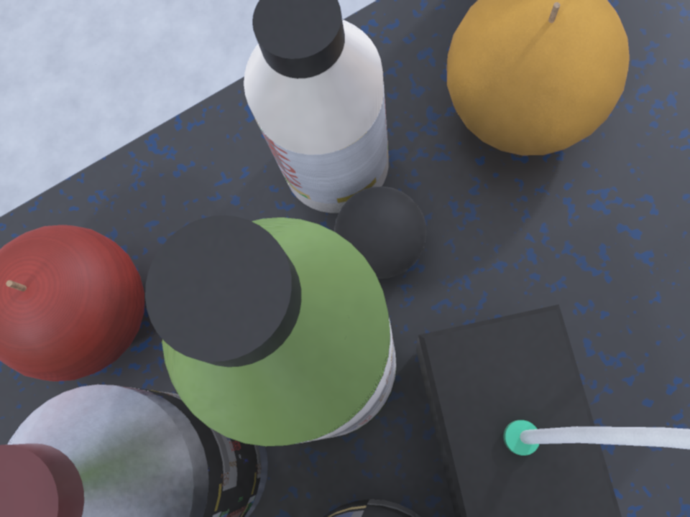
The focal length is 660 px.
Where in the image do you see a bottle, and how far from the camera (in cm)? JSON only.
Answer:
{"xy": [318, 100], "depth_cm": 23.7}

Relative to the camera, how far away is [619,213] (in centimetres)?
32.1

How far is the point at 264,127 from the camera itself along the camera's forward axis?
0.841ft

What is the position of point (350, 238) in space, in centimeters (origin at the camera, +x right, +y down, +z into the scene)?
(0.2, -0.9, 29.2)

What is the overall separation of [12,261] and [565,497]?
0.776 feet

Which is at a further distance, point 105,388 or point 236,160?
point 236,160

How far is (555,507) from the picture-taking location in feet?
0.778

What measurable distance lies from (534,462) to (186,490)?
0.124m

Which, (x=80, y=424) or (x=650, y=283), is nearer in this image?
(x=80, y=424)

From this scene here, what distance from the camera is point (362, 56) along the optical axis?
0.798ft

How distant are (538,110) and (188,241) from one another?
0.618 feet

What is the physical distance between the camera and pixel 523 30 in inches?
10.63

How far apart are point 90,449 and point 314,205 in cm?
17.6

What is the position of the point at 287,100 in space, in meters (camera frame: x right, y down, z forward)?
(-0.021, -0.057, 0.239)

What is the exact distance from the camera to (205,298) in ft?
0.434

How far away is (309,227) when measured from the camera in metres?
0.189

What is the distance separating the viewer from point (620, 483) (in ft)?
0.959

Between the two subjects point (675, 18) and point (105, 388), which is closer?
point (105, 388)
